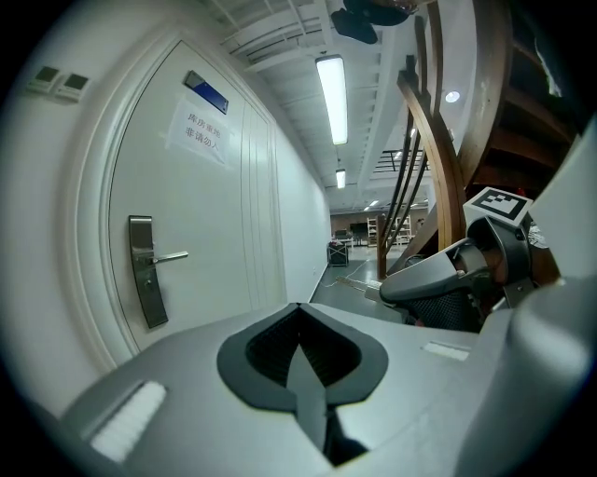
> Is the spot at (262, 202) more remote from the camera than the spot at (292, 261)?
no
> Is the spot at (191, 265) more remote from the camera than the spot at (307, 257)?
no
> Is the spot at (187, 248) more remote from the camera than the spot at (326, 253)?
no
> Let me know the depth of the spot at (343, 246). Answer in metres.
It's 3.47 meters away.
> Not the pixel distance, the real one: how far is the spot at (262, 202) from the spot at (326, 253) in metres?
My estimate is 2.81 meters.
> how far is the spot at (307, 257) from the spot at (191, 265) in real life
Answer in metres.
My estimate is 1.48 meters.
